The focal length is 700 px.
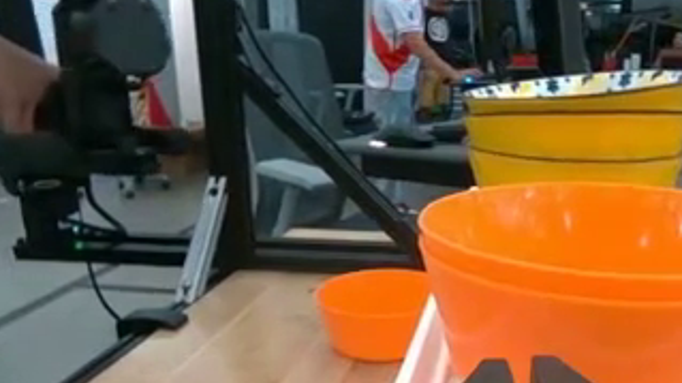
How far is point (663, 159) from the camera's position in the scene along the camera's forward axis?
0.306 m

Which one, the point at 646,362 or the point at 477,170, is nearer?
the point at 646,362

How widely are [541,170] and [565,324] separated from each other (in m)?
0.165

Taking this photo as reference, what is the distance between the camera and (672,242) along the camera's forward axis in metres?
0.234

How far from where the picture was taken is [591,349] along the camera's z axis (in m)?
0.158

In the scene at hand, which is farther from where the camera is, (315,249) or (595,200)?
(315,249)

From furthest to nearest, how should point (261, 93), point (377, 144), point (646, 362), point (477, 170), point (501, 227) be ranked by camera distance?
point (377, 144), point (261, 93), point (477, 170), point (501, 227), point (646, 362)

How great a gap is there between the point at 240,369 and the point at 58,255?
1.406 feet

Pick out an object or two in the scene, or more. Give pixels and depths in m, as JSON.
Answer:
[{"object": "stacked orange bowls", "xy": [618, 289], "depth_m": 0.152}]

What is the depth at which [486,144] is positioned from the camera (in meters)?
0.332

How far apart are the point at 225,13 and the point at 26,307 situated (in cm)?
287.6

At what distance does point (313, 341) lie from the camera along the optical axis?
0.613 meters

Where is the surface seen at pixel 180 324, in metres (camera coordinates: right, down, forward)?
(-0.147, 0.125, 0.671)

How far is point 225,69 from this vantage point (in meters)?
0.784

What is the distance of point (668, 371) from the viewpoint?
15.5cm

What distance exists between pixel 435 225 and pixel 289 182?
1.516 m

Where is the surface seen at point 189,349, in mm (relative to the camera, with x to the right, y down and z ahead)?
(-127, 136, 609)

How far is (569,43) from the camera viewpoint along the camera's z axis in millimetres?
693
